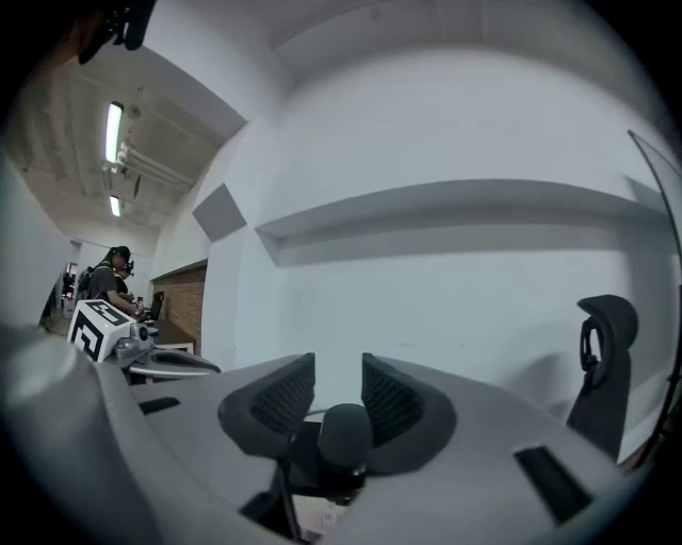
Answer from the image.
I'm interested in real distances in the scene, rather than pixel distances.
The distance separating the spot at pixel (338, 160) and the spot at pixel (409, 302) is roughly 0.53 m.
Seen from the camera, the spot at pixel (409, 302) lies at a depth of 0.47 m.
The depth of the spot at pixel (216, 158) is 0.68 m.
The spot at pixel (359, 332) sits 0.53 m from the camera.
As far as I can tell, the spot at pixel (338, 160) is 0.49 m from the camera.
The spot at pixel (298, 278) sits 0.68 m from the camera.
